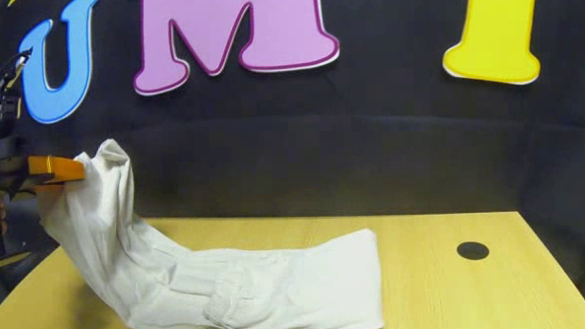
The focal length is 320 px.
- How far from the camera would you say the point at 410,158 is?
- 51.4 centimeters or so.
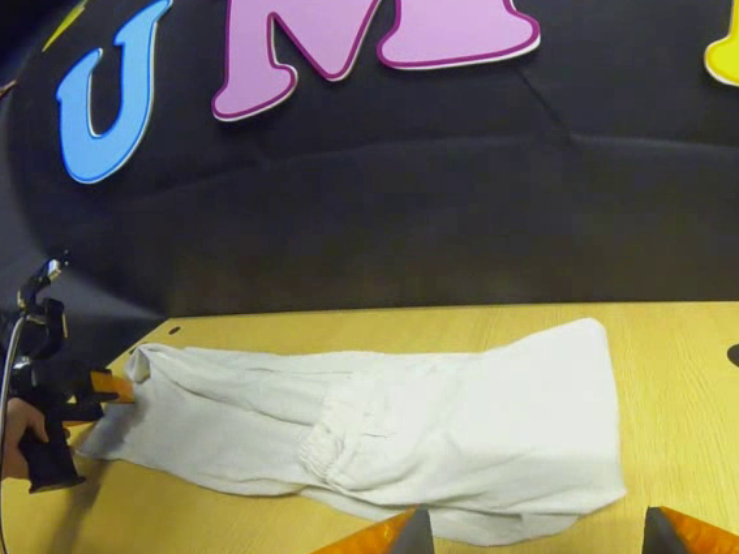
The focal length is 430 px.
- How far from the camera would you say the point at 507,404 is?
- 26.6 centimeters or so.
